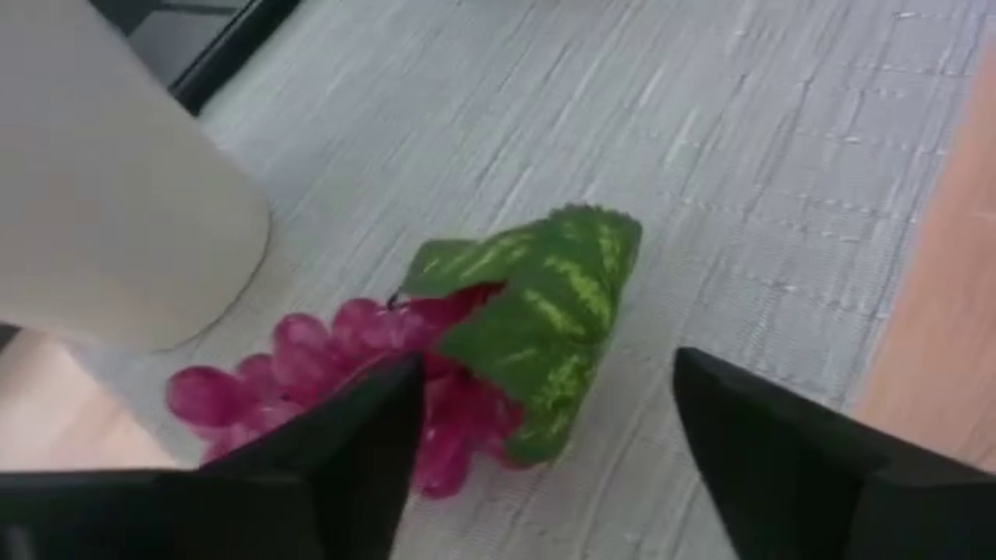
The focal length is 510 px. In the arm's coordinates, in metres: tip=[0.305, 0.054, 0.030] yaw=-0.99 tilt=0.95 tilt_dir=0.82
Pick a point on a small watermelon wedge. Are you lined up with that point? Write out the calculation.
Small watermelon wedge: pixel (536, 318)
Going straight down, the gripper lands at: (557, 384)
Gap right in the image ~ -0.002 m
Gap up in the image ~ 0.012 m
Image right, in the arm's axes = (cos(yaw), sin(yaw)) = (cos(-0.99), sin(-0.99)) = (0.549, -0.836)
Image up, in the arm's axes = (-sin(yaw), cos(yaw)) = (0.836, 0.549)
Move = gap right * image right + gap up * image up = -0.002 * (0.549, -0.836) + 0.012 * (0.836, 0.549) = (0.009, 0.008) m
New position = tip + move = (0.305, 0.054) + (0.009, 0.008) = (0.314, 0.062) m
Distance to move = sqrt(0.009**2 + 0.008**2) = 0.012 m
Lined up (within 0.02 m)? 0.012 < 0.02, so yes
